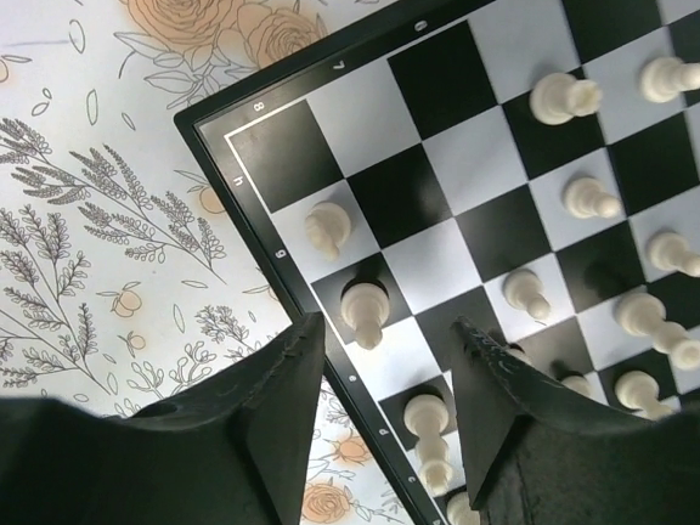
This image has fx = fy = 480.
In the image, the sideways direction toward the white pawn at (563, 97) for the gripper is right.
From the camera's view, relative to the white pawn, the black-and-white checkered chessboard at (411, 130) is on the left.
